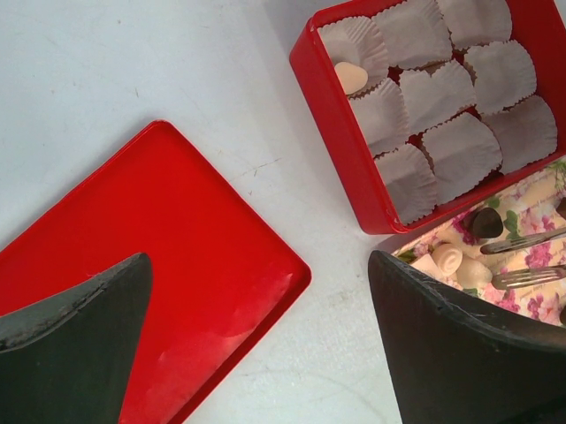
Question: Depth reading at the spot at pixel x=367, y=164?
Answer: 317 mm

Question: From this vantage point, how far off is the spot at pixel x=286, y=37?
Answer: 372 mm

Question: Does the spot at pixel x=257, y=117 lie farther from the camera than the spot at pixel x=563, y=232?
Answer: no

